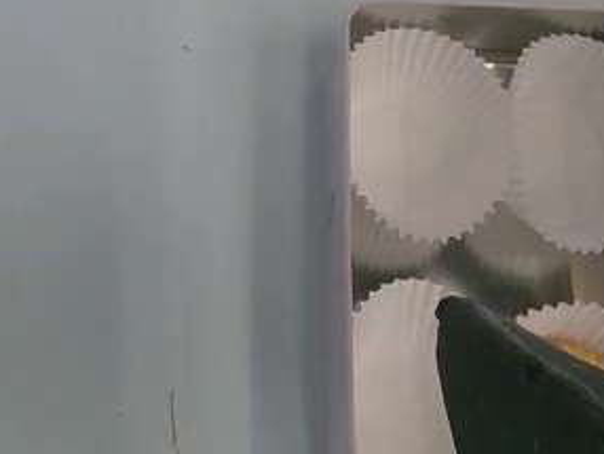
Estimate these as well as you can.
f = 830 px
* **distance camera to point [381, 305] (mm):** 285
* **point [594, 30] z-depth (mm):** 312
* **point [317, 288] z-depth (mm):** 306
